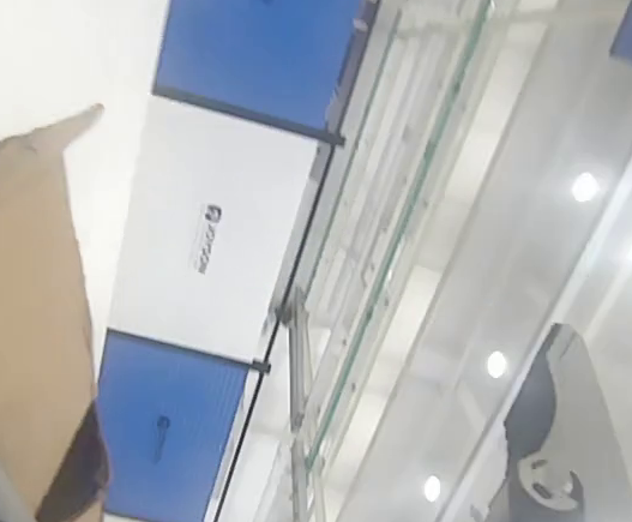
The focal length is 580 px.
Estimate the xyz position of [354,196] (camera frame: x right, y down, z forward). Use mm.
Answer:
(353, -601, 5516)

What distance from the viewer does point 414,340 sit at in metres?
5.477

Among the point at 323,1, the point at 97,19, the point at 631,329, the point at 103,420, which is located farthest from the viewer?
the point at 631,329

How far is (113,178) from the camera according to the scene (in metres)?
0.514

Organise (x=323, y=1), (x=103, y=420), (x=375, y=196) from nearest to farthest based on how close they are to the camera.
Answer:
(x=323, y=1), (x=103, y=420), (x=375, y=196)

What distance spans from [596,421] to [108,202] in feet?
1.590

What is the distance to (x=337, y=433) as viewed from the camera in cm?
572.2

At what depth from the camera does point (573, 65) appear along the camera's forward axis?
14.490ft

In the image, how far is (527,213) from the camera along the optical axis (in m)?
4.890

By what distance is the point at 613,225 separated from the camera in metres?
4.249

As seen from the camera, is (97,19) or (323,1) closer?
(97,19)

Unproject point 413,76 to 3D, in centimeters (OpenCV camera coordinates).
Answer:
(81.7, -156.2, 509.8)

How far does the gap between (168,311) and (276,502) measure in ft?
10.325

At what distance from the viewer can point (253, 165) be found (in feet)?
9.877

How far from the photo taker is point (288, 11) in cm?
302.7

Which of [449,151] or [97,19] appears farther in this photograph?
[449,151]

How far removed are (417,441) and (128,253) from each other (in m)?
3.634

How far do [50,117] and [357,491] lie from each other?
6.028 meters

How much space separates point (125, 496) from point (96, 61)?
149.53 inches

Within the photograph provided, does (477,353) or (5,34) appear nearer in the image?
(5,34)

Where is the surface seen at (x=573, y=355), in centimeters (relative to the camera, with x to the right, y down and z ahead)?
(5.0, 1.8, 11.5)

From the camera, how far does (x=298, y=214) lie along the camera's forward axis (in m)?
3.064

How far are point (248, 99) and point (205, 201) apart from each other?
586 mm
